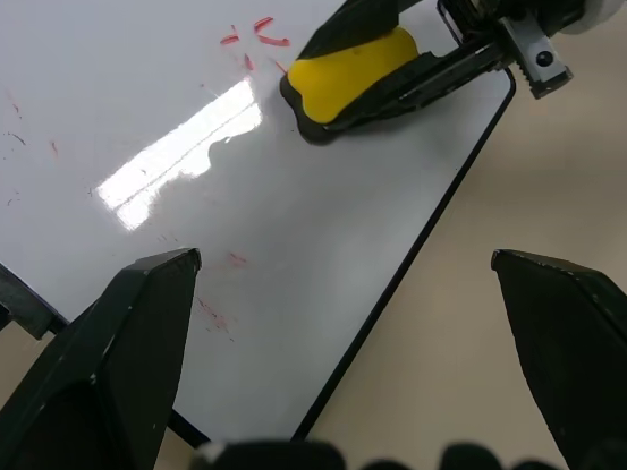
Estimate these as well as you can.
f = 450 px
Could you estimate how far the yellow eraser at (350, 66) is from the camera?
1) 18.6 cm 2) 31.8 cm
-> 1)
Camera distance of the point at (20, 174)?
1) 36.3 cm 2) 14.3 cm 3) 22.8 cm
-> 2)
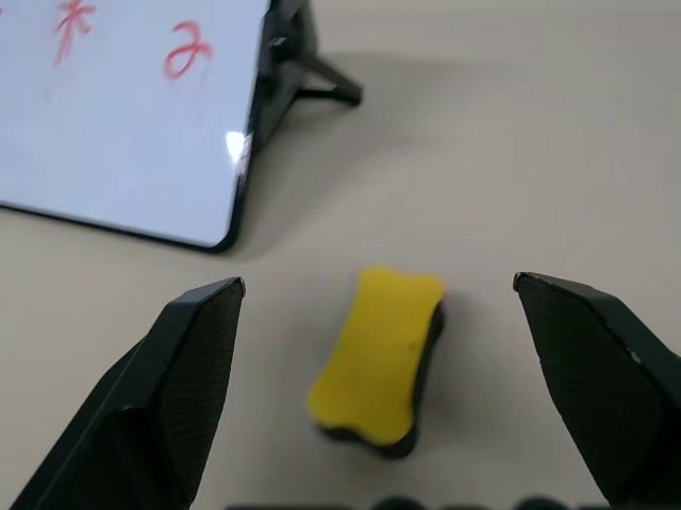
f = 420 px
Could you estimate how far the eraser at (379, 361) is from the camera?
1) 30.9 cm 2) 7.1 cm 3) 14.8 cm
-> 3)
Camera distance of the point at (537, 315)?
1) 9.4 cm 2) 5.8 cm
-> 1)
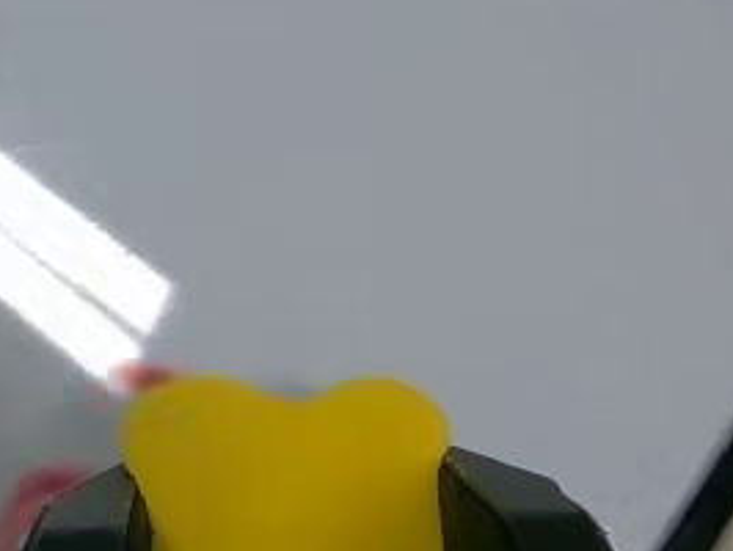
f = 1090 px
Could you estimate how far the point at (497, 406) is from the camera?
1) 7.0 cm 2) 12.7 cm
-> 2)
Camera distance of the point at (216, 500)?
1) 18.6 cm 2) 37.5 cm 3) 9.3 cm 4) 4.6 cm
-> 3)
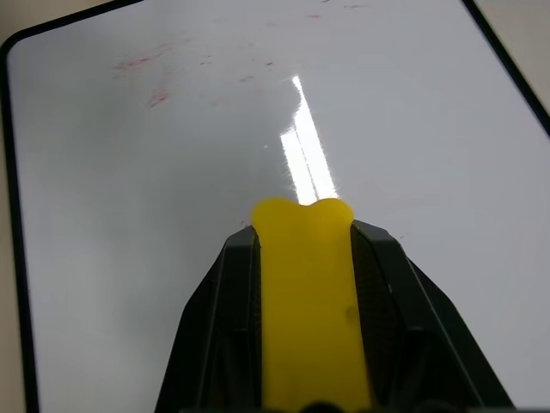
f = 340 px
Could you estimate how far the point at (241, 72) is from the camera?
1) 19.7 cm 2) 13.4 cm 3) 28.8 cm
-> 2)
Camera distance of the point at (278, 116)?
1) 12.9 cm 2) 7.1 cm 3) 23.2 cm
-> 1)
